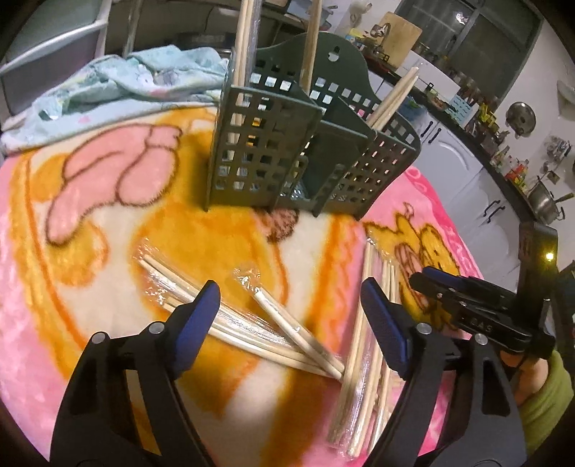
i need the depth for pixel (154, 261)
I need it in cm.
13.4 centimetres.

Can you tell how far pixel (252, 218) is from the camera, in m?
0.192 metres.

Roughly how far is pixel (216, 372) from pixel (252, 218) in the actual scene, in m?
0.128 metres.

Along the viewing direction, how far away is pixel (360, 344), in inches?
5.6 inches.

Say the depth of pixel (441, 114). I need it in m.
0.940 metres.

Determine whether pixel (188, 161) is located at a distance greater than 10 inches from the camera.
Nope.

